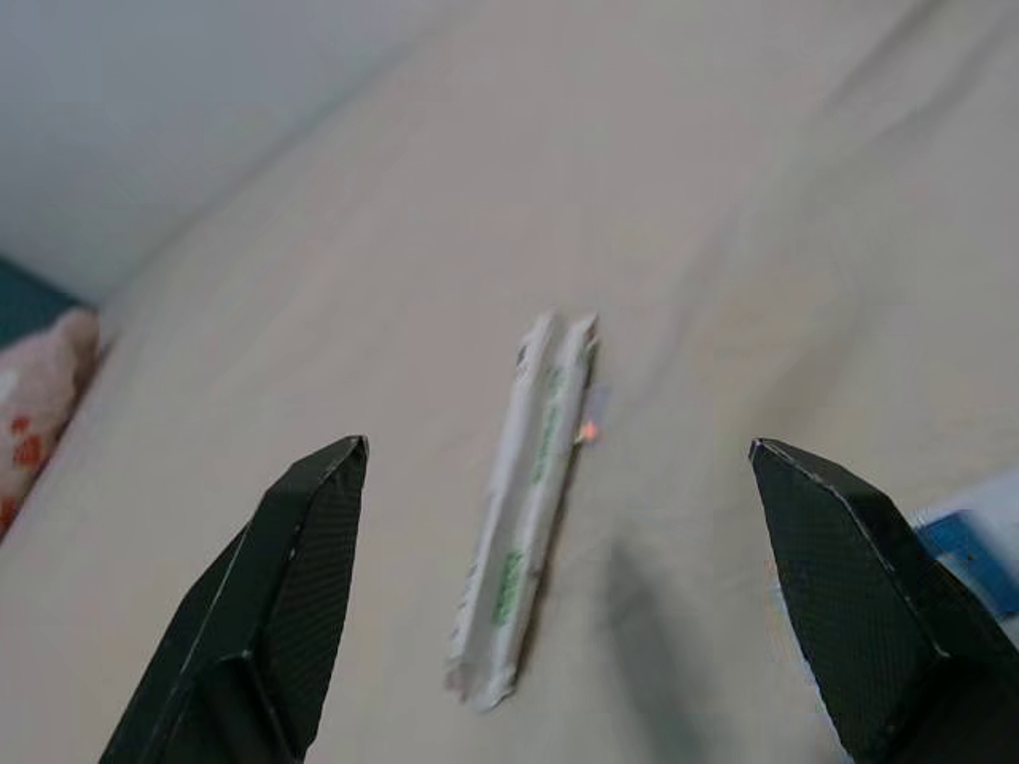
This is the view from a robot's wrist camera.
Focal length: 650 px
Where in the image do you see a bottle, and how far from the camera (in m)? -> This photo doesn't show any bottle.
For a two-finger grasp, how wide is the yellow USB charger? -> I can't answer that: there isn't a yellow USB charger in the photo.
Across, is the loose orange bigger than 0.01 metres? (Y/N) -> This image doesn't seem to have a loose orange in it.
